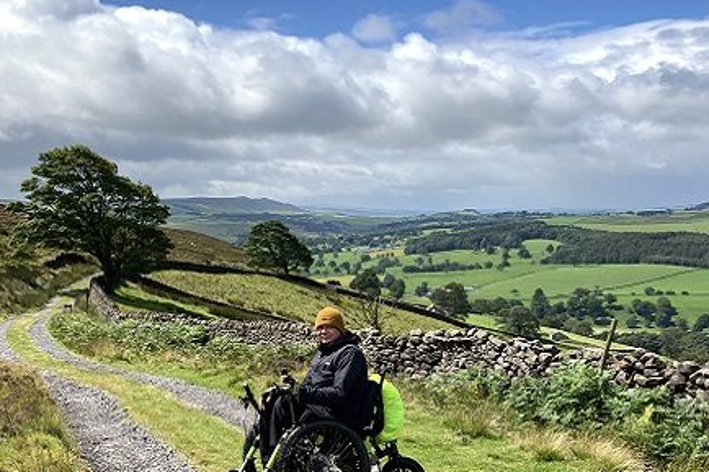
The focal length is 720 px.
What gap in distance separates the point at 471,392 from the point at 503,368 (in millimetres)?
2179

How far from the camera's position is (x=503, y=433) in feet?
45.9

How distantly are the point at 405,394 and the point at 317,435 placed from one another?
396 inches

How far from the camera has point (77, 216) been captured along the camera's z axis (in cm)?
5789

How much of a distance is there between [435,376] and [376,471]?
978 cm

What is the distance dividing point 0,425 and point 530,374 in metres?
12.3

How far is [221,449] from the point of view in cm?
1180

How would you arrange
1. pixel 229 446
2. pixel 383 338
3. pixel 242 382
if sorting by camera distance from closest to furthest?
pixel 229 446
pixel 242 382
pixel 383 338

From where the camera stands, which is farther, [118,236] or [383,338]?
[118,236]

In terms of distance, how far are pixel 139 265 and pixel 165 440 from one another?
49255mm

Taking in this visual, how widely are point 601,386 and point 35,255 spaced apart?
64.7 m

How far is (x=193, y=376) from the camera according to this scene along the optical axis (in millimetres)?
20887

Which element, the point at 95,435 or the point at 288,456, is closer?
the point at 288,456

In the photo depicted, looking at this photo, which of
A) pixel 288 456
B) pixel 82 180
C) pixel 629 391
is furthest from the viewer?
pixel 82 180

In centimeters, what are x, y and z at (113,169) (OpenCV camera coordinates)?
(-2053, -568, 6039)

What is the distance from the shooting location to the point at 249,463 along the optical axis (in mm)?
9372

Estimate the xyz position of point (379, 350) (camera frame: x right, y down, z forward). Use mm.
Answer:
(830, 3895, 24954)

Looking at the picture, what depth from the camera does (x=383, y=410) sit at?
9.19 m

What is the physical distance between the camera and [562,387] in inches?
600

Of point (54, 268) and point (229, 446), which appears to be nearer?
point (229, 446)

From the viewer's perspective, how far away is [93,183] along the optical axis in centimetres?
5910

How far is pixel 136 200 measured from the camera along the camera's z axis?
60.6 m

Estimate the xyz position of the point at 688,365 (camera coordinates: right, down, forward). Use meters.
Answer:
(6.55, 2.53, 14.78)
